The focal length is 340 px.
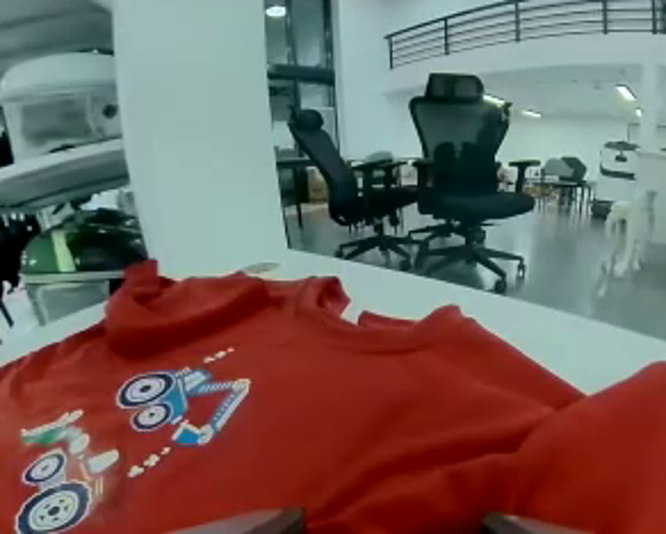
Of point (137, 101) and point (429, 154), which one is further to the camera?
point (429, 154)

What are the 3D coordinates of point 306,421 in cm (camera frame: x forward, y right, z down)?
(16.5, -1.5, 7.8)

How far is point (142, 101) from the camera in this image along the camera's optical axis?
575mm

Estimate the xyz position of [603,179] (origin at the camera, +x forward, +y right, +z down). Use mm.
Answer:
(3718, 3420, -1326)

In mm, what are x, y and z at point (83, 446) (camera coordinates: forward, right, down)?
(163, -148, 93)

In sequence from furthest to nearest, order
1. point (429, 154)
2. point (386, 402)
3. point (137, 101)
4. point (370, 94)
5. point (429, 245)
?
point (370, 94), point (429, 245), point (429, 154), point (137, 101), point (386, 402)

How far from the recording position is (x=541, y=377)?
156 mm

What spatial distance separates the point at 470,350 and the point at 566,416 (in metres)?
0.095

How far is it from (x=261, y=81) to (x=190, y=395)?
0.651m

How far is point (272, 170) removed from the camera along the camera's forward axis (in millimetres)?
724

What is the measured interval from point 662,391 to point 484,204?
1.633 meters

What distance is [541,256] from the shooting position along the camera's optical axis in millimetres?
2178

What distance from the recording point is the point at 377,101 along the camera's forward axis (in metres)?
6.017

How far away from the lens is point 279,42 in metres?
5.603

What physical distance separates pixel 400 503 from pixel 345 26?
22.959ft

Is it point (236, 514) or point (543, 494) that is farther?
point (236, 514)

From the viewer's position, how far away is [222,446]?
0.504 feet

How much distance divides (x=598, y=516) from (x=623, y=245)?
95.35 inches

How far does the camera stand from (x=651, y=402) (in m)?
0.086

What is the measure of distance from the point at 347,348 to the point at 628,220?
7.544 feet

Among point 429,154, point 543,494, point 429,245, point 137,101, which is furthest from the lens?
point 429,245

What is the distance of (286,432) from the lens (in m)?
0.158
